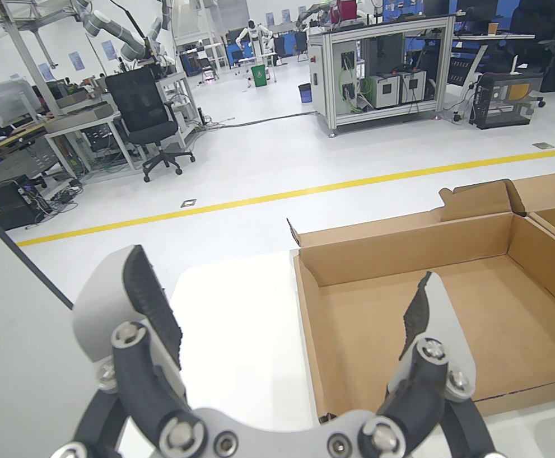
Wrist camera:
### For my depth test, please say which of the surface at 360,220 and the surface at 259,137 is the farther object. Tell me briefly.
The surface at 259,137, it's more distant.

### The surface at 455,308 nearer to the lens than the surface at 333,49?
yes

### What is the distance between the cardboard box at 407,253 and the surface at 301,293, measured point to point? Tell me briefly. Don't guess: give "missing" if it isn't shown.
roughly 0.6 feet

